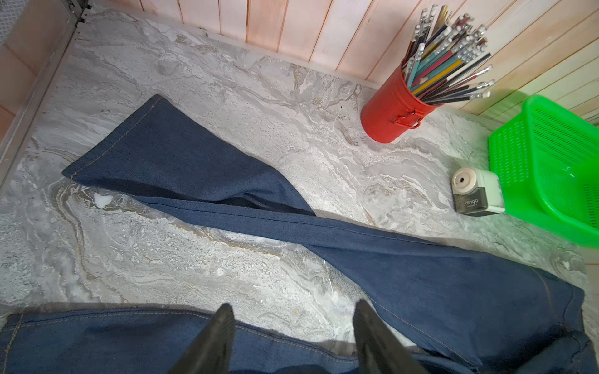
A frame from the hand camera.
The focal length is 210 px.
### Find the real distance, not the image one, between pixel (380, 199) and pixel (108, 57).
50.1 centimetres

### Can you tell how far pixel (108, 57) is from the camera?
32.7 centimetres

### Which lies at the greater depth: pixel (224, 282) or pixel (380, 199)?
Pixel (380, 199)

### I want to know how far pixel (324, 76) is from the camera.
42.8 centimetres

### Please determine whether pixel (169, 145) is closer to the camera than pixel (336, 188). Yes or no?
Yes

### Can you tell how far pixel (275, 141) is from the camera?
36.4 centimetres

### How far apart, point to point, are pixel (336, 188) and pixel (224, 282)?
22.7 centimetres

